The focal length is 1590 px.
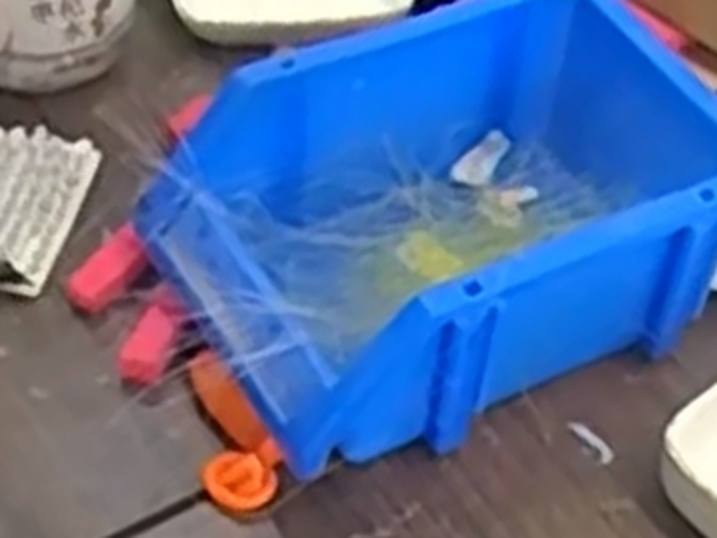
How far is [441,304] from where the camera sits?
18.22 inches

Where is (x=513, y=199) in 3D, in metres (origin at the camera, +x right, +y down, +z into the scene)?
(0.058, -0.026, 0.596)

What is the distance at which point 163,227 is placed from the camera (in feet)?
1.737

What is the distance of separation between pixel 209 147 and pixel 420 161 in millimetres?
92

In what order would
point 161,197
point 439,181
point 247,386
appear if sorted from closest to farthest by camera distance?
1. point 247,386
2. point 161,197
3. point 439,181

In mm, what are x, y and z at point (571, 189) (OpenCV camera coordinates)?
(80, -30, 594)

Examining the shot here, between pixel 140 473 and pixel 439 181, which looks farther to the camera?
pixel 439 181

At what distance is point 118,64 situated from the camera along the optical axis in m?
0.646

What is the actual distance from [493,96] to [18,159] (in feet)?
0.587

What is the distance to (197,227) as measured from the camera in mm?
532

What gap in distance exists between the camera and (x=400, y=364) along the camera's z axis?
47.2cm

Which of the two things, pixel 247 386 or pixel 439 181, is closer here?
pixel 247 386

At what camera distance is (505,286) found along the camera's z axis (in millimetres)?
467

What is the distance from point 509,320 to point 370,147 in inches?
4.61

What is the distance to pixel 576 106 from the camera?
61.5 centimetres

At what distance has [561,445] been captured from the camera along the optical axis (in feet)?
1.746

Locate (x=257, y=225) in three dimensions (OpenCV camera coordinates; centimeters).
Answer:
(-3.5, -1.5, 55.8)

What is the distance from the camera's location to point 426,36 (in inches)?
22.04

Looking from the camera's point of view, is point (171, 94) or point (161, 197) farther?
point (171, 94)

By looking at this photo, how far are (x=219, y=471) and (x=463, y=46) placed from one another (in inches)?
7.04

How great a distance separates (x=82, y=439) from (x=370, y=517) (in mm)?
98

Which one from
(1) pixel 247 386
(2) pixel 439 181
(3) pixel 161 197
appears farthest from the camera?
(2) pixel 439 181

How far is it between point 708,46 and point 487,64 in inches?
4.92
